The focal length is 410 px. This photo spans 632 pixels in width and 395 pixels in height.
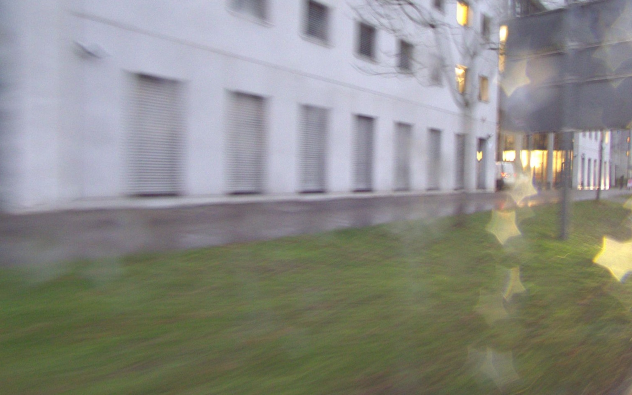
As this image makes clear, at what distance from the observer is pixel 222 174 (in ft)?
38.6

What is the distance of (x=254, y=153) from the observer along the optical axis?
1270cm

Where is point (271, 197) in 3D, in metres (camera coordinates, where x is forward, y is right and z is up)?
(12.96, -1.39, 0.00)

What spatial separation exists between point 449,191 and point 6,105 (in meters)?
18.0

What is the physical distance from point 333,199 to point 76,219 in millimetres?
7624

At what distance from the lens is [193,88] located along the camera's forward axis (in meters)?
11.0

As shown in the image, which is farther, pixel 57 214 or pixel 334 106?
pixel 334 106

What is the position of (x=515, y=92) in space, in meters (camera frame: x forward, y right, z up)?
(8.81, 4.45, 2.26)

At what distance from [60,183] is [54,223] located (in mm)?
1976

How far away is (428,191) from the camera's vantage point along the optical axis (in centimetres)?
1930

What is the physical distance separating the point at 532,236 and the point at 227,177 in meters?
7.96

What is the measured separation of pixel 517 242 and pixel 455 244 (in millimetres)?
1225

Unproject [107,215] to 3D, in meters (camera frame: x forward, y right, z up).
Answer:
(8.64, -4.23, -0.35)

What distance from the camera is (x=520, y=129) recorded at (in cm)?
876

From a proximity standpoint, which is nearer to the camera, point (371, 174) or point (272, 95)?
point (272, 95)

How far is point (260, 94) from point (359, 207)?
177 inches

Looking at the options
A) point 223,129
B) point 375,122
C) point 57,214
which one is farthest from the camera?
point 375,122

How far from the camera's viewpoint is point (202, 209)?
10.6 m

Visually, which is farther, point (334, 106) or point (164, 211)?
point (334, 106)

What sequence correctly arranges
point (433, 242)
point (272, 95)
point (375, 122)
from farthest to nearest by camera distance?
point (375, 122) → point (272, 95) → point (433, 242)

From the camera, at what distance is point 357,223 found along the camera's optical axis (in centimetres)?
839

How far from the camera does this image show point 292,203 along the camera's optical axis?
12331 millimetres

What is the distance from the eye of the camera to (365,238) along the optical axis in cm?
674
